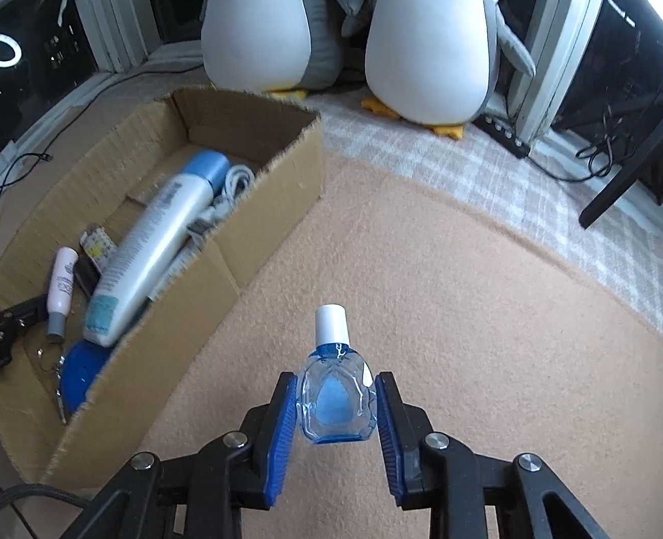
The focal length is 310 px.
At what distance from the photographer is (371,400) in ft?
0.35

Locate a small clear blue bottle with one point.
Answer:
[337,400]

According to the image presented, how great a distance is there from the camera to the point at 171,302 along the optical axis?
11.6 cm

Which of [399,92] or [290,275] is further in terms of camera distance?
[399,92]

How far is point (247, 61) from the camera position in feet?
0.84

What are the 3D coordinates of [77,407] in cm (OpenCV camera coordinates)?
(-14.8, 7.4, 12.2)

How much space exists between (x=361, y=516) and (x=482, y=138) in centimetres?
33.3

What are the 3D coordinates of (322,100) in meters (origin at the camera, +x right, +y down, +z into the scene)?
(-0.010, -0.185, 0.304)

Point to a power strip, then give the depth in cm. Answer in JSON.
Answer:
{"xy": [506, 137], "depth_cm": 26.7}

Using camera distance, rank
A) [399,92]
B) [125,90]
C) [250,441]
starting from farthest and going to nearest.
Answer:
[125,90], [399,92], [250,441]

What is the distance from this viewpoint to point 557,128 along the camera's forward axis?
0.26 meters

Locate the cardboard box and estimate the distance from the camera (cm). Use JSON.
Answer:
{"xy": [253, 233], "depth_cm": 15.7}

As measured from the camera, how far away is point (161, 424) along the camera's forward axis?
14.0cm

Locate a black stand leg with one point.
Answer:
[637,167]

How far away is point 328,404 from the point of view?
0.349 feet

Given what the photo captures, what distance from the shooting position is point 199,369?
158 millimetres

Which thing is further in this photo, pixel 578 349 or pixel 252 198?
pixel 578 349

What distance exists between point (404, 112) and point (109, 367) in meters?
0.29

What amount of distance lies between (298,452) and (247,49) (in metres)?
0.34

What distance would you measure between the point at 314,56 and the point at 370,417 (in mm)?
312

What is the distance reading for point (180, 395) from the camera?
0.492ft
